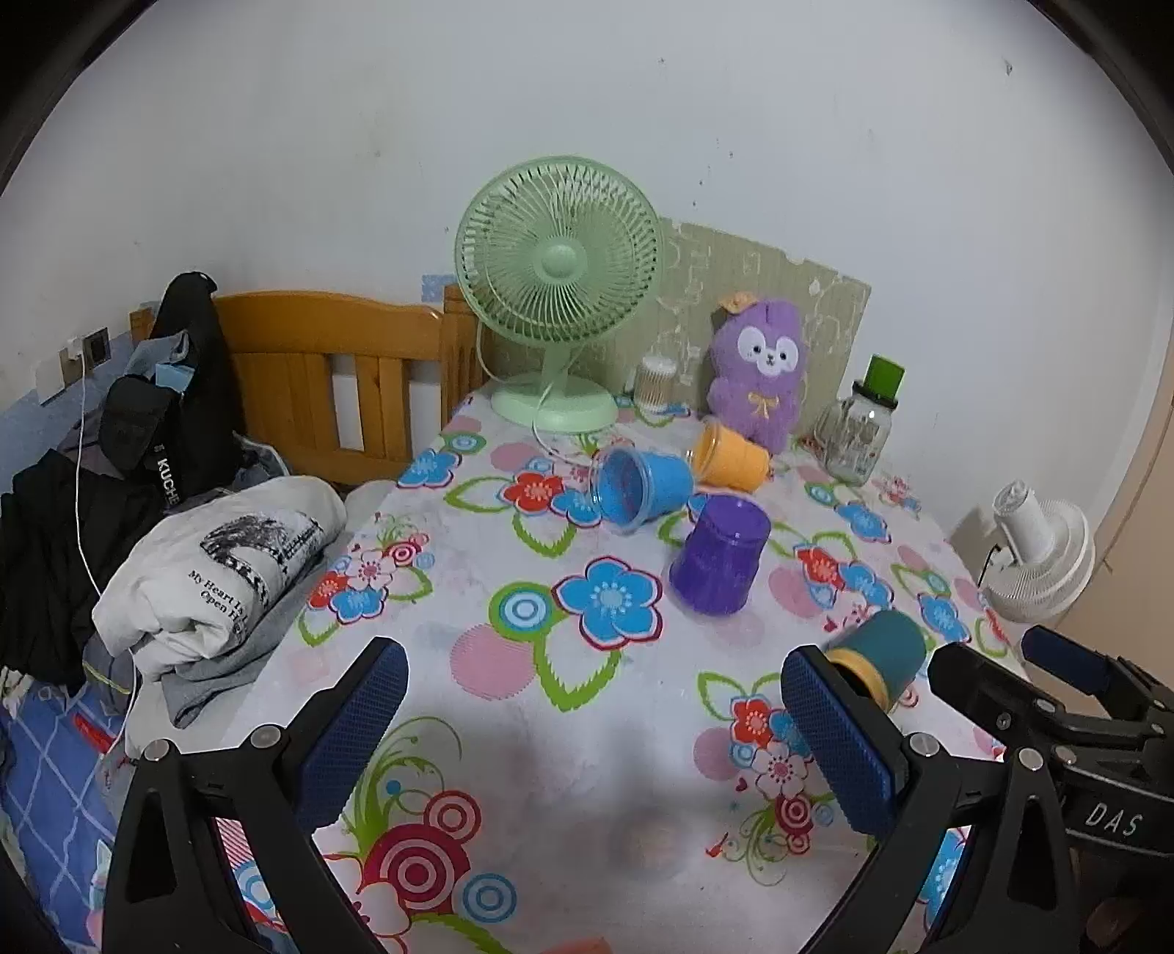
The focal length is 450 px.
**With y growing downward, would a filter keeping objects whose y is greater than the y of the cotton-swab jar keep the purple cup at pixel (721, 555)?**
yes

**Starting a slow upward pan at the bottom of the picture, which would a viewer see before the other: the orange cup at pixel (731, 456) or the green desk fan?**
the orange cup

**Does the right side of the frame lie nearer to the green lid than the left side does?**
yes

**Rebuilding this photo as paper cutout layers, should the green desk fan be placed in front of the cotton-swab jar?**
yes

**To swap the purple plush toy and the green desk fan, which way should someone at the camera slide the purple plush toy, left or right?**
left

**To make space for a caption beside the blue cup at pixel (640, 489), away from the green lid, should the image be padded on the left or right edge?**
left

